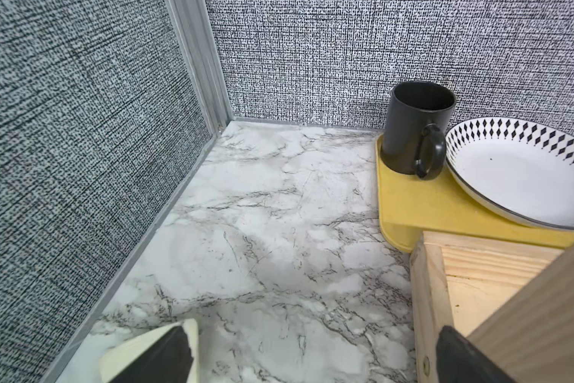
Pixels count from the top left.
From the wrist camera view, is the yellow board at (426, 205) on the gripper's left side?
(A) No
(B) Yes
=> A
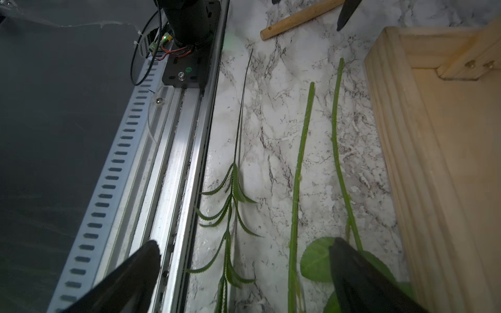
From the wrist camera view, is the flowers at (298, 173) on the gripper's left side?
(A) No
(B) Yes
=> A
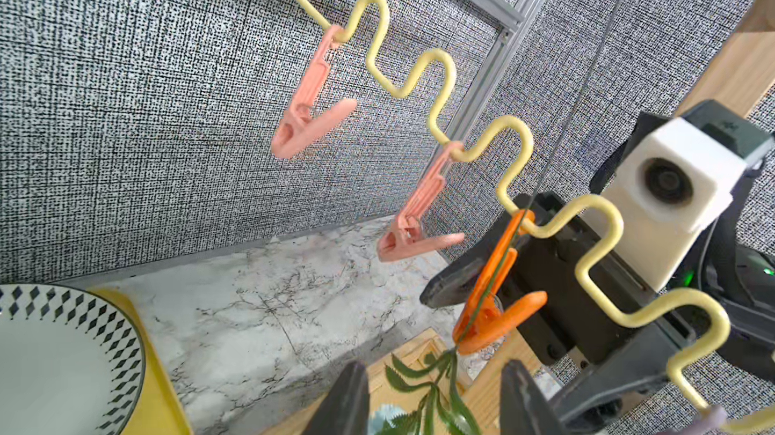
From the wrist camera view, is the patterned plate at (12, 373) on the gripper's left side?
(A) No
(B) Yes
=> B
